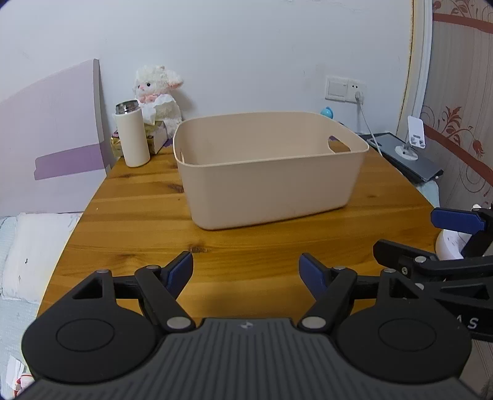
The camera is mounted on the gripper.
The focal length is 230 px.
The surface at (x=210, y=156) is 3.7 cm above the tabletop.
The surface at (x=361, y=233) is 0.0 cm above the tabletop.
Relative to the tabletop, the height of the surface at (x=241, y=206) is 5.0 cm.
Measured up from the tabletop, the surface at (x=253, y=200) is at 5.8 cm.
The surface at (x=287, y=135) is 6.7 cm above the tabletop.
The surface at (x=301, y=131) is 7.6 cm above the tabletop.
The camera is 24.5 cm above the tabletop.
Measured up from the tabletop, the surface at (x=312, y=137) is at 6.7 cm.
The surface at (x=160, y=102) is 11.5 cm above the tabletop.
